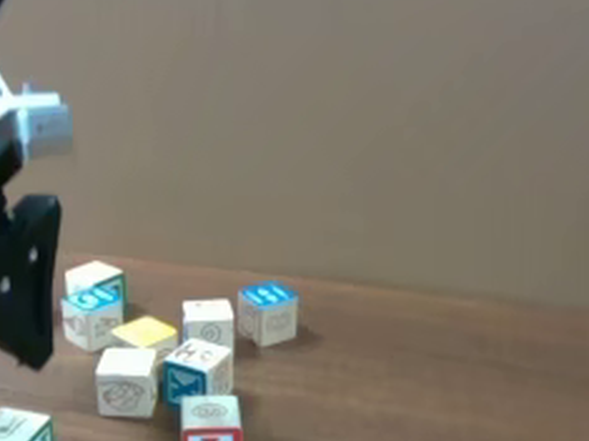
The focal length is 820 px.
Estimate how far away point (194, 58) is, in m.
0.595
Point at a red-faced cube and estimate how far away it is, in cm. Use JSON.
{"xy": [214, 427], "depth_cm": 40.2}
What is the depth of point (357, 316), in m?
0.580
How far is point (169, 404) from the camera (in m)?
0.472
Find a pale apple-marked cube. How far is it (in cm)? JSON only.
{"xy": [129, 364], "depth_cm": 45.8}
